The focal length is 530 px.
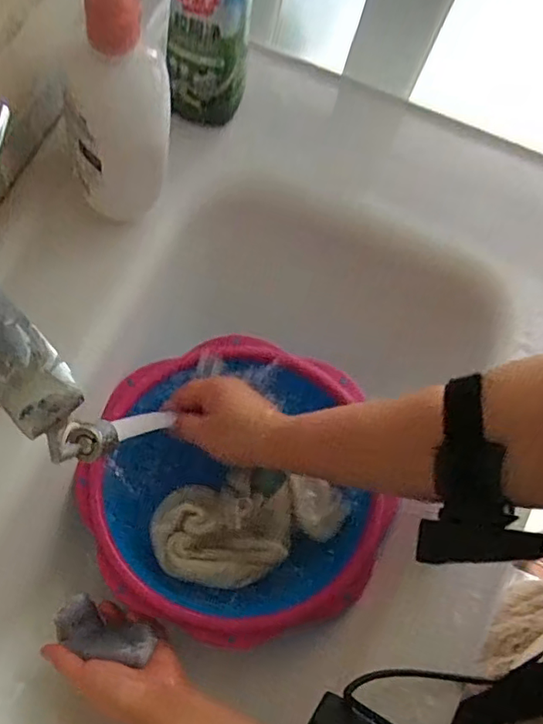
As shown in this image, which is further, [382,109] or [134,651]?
[382,109]

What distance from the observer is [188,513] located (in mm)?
442

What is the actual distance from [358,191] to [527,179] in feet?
0.464

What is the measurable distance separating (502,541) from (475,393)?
9.5 cm

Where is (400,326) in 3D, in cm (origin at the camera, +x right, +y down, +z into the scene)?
(11.6, -1.5, 60.4)

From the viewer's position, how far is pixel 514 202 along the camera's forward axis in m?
0.620

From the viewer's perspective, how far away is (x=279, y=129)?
61.3 cm

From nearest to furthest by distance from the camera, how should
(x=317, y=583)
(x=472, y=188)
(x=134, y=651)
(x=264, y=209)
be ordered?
(x=134, y=651) < (x=317, y=583) < (x=264, y=209) < (x=472, y=188)

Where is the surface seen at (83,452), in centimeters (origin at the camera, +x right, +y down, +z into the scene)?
(-11.6, 5.6, 30.7)

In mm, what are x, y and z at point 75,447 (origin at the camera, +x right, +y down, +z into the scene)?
(-118, 52, 302)

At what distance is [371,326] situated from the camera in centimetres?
60.7

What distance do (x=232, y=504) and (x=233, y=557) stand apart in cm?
4.7

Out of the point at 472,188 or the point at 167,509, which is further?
the point at 472,188

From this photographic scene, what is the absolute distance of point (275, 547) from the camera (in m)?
0.445

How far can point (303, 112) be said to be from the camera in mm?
624

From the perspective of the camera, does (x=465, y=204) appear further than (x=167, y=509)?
Yes

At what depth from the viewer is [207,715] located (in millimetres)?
301

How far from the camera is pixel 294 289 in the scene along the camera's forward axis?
0.591m

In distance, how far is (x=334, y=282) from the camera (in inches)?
22.95

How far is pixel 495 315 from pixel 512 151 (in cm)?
13.7

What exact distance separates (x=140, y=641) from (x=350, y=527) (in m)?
0.205

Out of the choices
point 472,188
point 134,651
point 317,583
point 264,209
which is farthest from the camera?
point 472,188

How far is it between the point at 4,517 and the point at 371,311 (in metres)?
0.405
